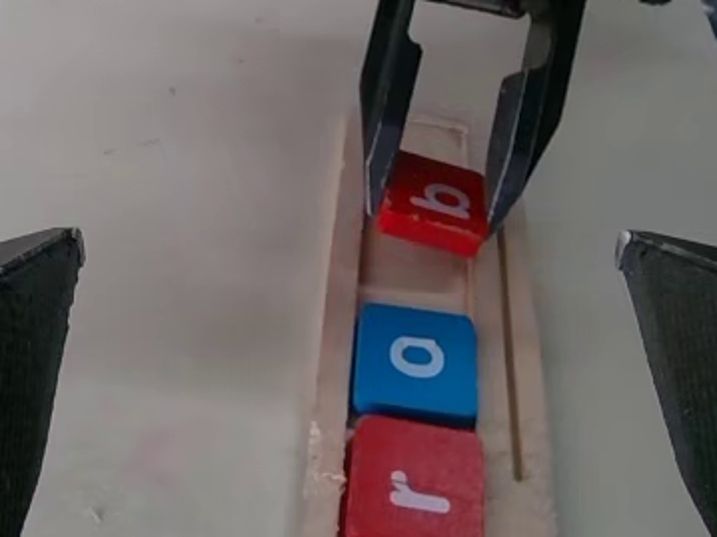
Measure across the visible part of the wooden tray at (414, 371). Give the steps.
True size ~ 5.8 cm
Opposite edges: (317, 362), (542, 385)
Size in pixels = sqrt((542 - 317)**2 + (385 - 362)**2) = 226 px
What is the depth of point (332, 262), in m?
0.22
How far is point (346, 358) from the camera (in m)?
0.20
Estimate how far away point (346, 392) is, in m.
0.20
